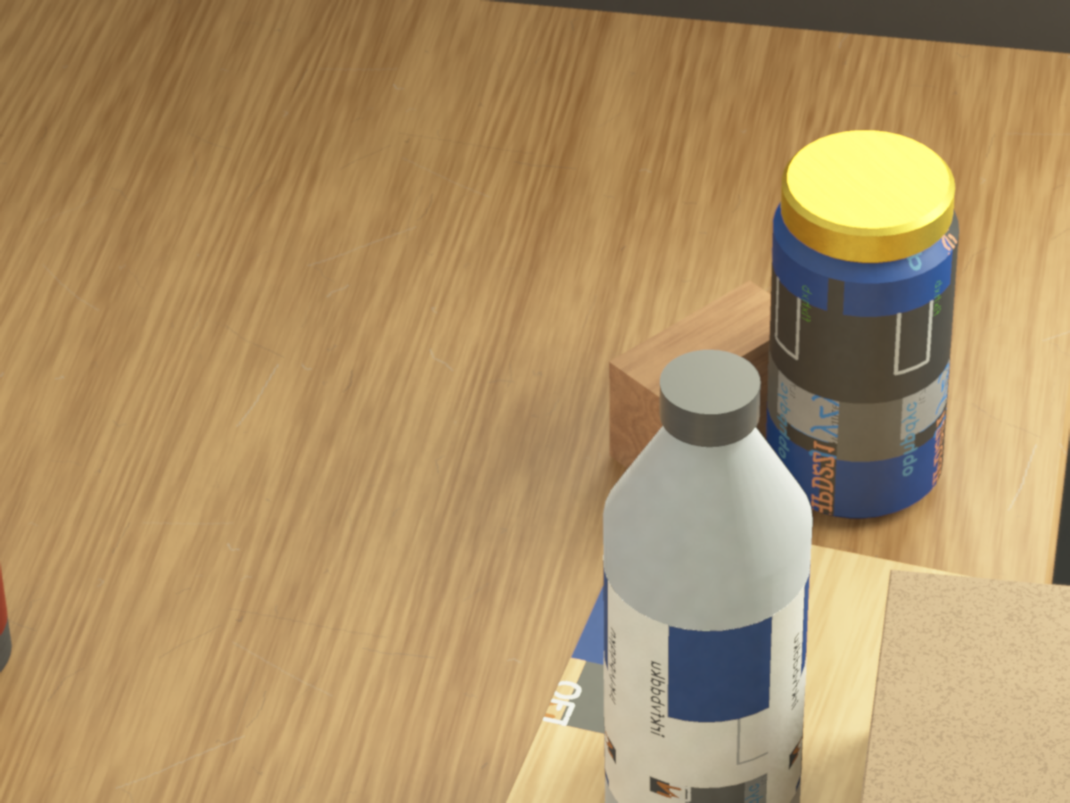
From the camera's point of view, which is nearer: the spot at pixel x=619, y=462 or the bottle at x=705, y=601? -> the bottle at x=705, y=601
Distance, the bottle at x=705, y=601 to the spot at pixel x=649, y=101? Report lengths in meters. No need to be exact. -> approximately 0.4 m
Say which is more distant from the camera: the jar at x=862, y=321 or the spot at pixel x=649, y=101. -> the spot at pixel x=649, y=101
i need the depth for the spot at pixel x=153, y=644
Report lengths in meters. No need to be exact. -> approximately 1.3 m
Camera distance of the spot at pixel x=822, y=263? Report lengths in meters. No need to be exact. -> approximately 1.3 m
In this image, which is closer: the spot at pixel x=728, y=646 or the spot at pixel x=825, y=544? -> the spot at pixel x=728, y=646
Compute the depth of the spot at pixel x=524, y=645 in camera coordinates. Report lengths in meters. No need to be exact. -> approximately 1.3 m
